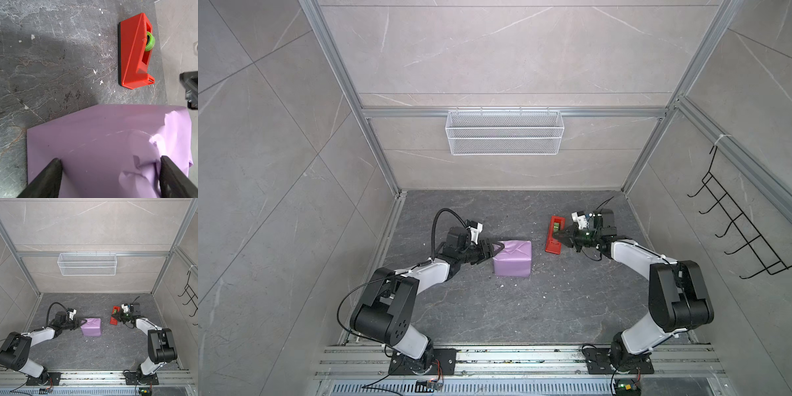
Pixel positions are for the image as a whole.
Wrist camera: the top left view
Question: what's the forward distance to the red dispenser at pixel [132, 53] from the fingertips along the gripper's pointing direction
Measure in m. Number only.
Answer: 0.242

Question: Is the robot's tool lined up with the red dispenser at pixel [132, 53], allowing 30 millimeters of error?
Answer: no

